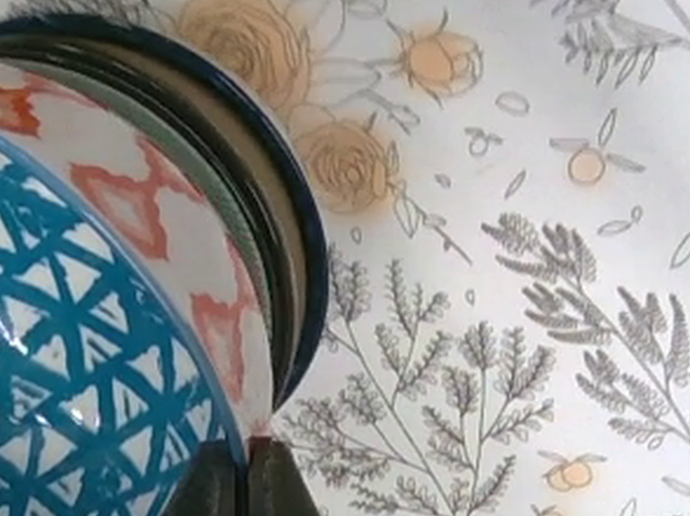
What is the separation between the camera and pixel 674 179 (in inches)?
9.78

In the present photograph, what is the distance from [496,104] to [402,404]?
0.098 m

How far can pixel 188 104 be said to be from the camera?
19.2 cm

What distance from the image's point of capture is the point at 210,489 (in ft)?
0.371

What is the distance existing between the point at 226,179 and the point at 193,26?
8.2cm

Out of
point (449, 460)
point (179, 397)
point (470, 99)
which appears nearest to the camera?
point (179, 397)

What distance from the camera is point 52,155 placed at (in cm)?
12.2

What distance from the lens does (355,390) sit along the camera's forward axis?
0.960ft

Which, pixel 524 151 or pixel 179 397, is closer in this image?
pixel 179 397

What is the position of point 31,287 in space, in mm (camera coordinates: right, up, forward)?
(-66, -6, 188)

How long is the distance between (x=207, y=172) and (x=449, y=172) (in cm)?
9.3

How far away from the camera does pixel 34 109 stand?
130 millimetres

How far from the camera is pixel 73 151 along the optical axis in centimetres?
12.7

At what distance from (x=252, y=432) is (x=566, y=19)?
0.484ft

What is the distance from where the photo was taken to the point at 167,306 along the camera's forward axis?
4.80 inches

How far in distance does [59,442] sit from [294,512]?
0.103 m

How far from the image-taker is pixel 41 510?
0.616 ft

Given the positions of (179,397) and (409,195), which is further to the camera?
(409,195)

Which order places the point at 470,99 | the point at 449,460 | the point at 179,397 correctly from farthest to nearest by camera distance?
1. the point at 449,460
2. the point at 470,99
3. the point at 179,397

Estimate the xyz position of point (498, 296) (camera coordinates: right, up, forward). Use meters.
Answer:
(0.044, -0.012, 0.270)

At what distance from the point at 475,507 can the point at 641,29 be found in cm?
15.5

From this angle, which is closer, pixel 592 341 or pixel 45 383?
pixel 45 383

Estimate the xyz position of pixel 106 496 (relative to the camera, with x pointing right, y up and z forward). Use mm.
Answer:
(-50, -50, 188)
